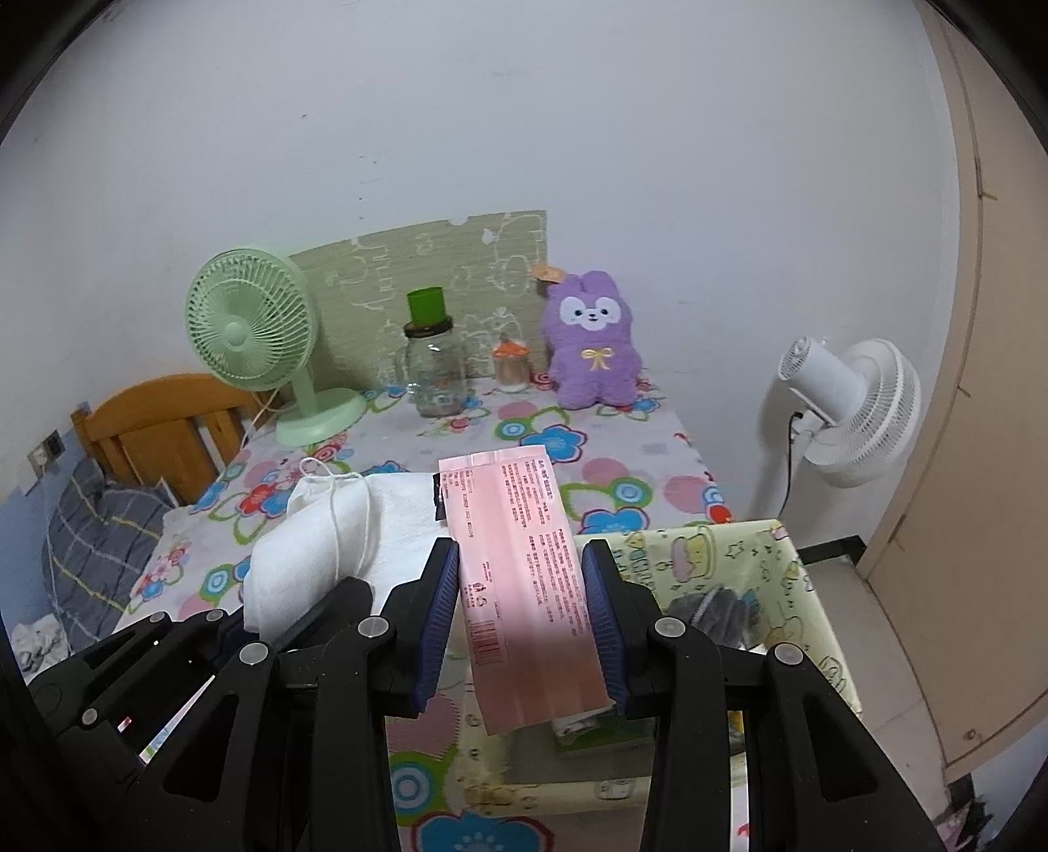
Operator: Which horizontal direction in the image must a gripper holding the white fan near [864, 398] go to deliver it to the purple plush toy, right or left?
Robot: left
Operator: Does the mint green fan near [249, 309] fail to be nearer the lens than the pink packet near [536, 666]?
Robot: yes
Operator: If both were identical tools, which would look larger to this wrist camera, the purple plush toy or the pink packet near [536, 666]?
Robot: the pink packet
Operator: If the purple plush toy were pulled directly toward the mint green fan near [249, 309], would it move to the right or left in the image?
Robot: left
